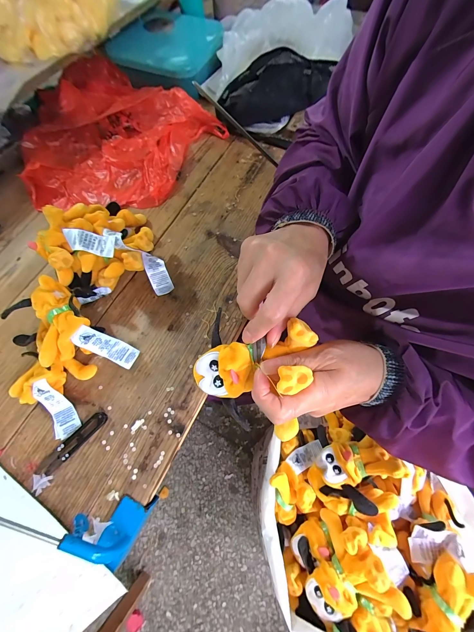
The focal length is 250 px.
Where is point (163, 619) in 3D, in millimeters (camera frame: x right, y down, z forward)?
(-213, 879, 714)

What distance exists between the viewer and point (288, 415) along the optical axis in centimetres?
20.1

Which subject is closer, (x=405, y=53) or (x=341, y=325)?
(x=405, y=53)

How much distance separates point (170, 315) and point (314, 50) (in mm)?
714

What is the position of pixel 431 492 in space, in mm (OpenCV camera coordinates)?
(304, 276, 386)

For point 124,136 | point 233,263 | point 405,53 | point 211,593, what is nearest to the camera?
point 405,53

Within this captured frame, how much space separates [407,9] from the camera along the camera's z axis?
0.168m

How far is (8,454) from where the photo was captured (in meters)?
0.323

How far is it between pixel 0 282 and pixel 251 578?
3.347 feet

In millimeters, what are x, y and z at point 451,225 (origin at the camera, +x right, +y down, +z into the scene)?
(161, -68, 185)

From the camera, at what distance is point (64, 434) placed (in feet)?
1.075

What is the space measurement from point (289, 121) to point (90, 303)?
552 millimetres

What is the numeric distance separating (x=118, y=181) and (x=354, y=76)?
17.65 inches

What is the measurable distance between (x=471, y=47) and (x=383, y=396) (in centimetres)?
25.2

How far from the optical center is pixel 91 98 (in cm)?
56.6

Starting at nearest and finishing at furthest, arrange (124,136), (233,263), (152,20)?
(233,263)
(124,136)
(152,20)

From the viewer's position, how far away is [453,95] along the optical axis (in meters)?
0.165

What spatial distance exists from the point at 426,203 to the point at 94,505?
469 mm

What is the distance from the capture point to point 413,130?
0.623 ft

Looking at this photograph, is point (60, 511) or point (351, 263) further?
point (60, 511)

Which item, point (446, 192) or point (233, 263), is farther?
point (233, 263)

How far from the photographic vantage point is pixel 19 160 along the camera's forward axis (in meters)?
0.575

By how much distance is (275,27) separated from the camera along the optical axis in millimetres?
592
